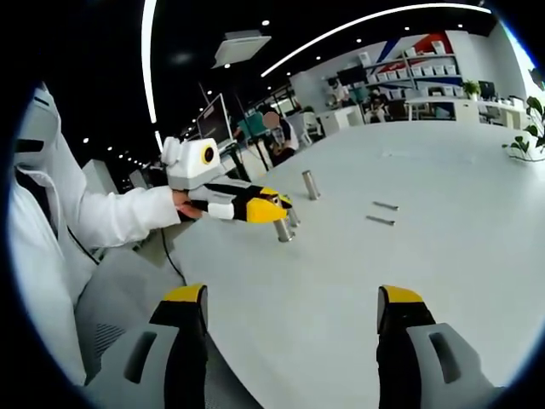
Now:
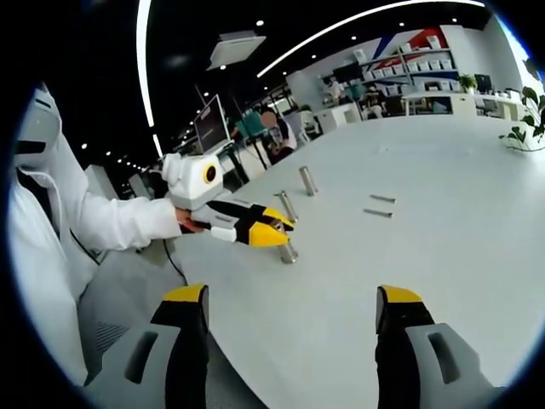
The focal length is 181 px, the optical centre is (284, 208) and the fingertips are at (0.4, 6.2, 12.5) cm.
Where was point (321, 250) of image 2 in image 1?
[322, 255]
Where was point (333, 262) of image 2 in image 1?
[334, 268]
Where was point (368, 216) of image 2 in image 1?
[370, 223]
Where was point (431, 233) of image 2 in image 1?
[433, 242]
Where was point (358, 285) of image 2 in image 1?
[359, 287]
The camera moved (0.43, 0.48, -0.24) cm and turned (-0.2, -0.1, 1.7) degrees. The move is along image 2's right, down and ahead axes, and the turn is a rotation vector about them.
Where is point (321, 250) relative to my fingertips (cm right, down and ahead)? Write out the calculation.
In image 1: (322, 255)
Lens distortion: small
Without the rotation = (322, 255) rotated by (0.2, 0.1, -1.7) degrees = (324, 253)
Parallax in x = 324 - 321 = 3 px, too small to triangulate
Estimated depth ≈ 25.1 cm
Right of the camera ≈ 5.3 cm
Down from the camera ≈ 6.0 cm
From the fingertips = (right, down, depth) - fingertips = (5.3, 6.0, 25.1) - (0.4, 6.2, 12.5) = (4.9, -0.2, 12.6) cm
If I closed now, would that point be between the fingertips? no
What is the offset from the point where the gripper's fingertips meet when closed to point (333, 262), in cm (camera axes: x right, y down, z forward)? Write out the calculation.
In image 1: (334, 268)
Lens distortion: small
Without the rotation = (334, 268) rotated by (0.2, 0.1, -1.7) degrees = (336, 266)
Parallax in y = 266 - 262 = 4 px, too small to triangulate
Estimated depth ≈ 22.3 cm
Right of the camera ≈ 6.4 cm
Down from the camera ≈ 7.0 cm
From the fingertips = (right, down, depth) - fingertips = (6.4, 7.0, 22.3) - (0.4, 6.2, 12.5) = (6.0, 0.8, 9.8) cm
If I closed now, would that point be between the fingertips? no
